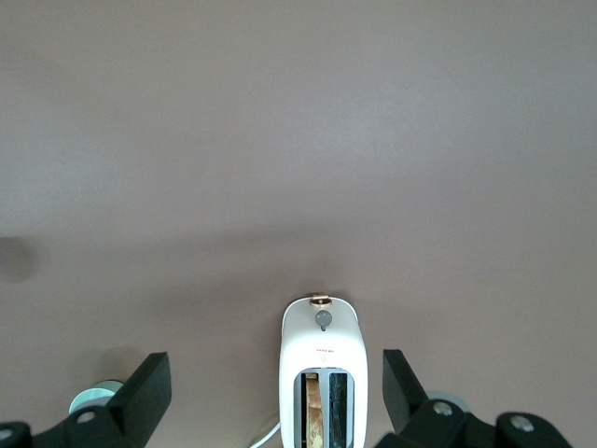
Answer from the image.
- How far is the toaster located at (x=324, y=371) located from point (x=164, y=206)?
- It comes to 39.5 cm.
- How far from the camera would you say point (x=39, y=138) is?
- Roughly 64.2 cm from the viewpoint.
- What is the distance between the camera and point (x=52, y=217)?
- I'd estimate 66.4 cm.
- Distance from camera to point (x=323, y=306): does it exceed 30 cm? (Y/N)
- Y.
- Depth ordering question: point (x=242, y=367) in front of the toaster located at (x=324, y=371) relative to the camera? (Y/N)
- N.
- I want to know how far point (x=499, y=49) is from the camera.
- Somewhere near 59.2 cm.
